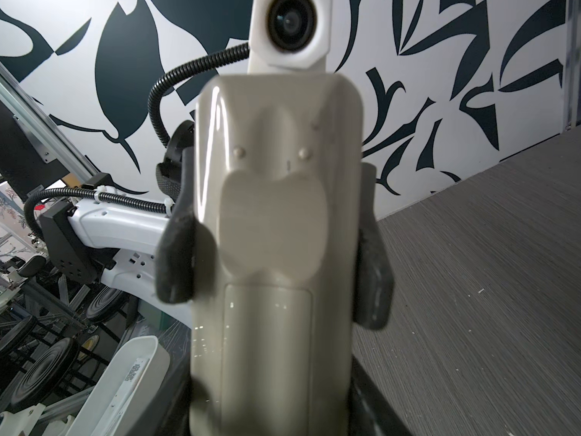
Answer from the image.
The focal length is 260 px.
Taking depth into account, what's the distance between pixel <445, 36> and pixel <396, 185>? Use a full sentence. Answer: The distance separating pixel <445, 36> and pixel <396, 185> is roughly 12 inches.
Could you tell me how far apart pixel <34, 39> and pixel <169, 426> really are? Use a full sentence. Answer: Measured point to point, pixel <34, 39> and pixel <169, 426> are 27 inches apart.
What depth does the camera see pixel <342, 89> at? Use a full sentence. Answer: The z-distance from the camera to pixel <342, 89> is 3 inches.
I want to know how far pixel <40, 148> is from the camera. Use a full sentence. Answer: Pixel <40, 148> lies at roughly 22 inches from the camera.
